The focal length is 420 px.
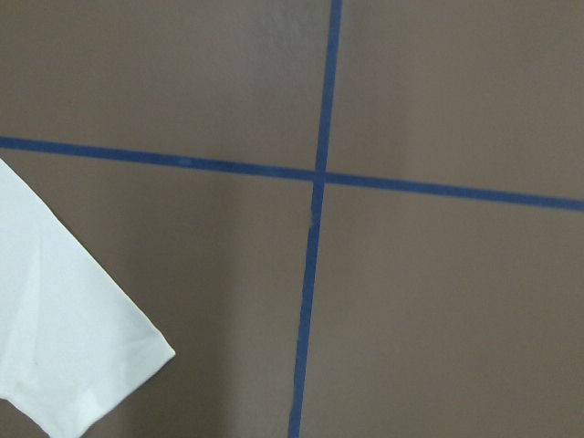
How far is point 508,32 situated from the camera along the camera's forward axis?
39.1 cm

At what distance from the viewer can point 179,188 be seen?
37.1 centimetres

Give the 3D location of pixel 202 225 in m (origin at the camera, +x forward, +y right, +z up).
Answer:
(0.370, -0.080, -0.007)

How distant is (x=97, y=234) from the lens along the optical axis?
0.366 m

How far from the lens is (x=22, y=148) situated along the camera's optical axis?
368 mm

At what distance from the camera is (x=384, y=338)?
0.371 m

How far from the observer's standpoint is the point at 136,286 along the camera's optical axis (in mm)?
365

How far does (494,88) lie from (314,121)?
0.169m

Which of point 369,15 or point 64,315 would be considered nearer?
point 64,315

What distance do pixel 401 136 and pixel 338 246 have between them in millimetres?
115

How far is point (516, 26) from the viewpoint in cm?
39.2

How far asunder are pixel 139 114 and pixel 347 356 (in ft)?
0.922

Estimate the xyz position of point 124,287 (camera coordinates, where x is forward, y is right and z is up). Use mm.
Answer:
(364, -145, -61)

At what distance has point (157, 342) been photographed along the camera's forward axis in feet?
1.189

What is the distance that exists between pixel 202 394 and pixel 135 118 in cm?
24.8

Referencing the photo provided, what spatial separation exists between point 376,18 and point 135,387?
0.390 metres

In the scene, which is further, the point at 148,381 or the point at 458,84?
the point at 458,84

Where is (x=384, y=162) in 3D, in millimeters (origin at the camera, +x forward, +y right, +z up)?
(380, 82, 49)

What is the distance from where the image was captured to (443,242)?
37.8 cm

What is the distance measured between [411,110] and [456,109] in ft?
0.136

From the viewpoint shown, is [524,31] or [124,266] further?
[524,31]
